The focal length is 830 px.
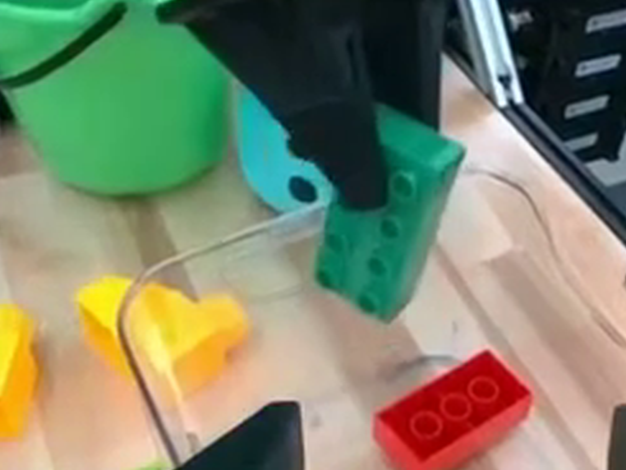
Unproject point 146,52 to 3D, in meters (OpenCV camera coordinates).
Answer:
(-0.077, -0.085, 0.407)

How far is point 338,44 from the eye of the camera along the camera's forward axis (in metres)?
0.222

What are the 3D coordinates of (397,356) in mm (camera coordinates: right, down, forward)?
(42, 60, 404)

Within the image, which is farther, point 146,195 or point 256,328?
point 146,195

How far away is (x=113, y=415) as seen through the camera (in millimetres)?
384

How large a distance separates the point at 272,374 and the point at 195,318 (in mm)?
46

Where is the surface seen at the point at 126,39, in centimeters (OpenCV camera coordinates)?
(-8.4, -8.9, 39.8)

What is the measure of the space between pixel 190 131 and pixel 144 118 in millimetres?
29

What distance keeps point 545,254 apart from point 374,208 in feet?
0.779

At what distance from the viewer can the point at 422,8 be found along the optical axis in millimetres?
250

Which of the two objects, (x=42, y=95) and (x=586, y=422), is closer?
(x=586, y=422)

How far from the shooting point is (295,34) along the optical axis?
22.4cm

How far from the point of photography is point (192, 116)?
454 mm

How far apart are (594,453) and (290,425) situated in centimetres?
30.3

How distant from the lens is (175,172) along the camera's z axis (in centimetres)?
47.8

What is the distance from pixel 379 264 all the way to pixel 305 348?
16.1 centimetres

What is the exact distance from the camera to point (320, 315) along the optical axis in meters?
0.426

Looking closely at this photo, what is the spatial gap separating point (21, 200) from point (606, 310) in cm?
33.3

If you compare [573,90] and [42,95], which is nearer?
[42,95]

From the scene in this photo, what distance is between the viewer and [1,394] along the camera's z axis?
14.14 inches

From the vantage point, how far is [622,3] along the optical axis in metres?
0.674

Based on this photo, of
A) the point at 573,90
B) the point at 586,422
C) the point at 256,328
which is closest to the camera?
the point at 586,422

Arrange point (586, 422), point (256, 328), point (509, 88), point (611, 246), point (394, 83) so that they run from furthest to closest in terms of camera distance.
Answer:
point (509, 88)
point (611, 246)
point (256, 328)
point (586, 422)
point (394, 83)
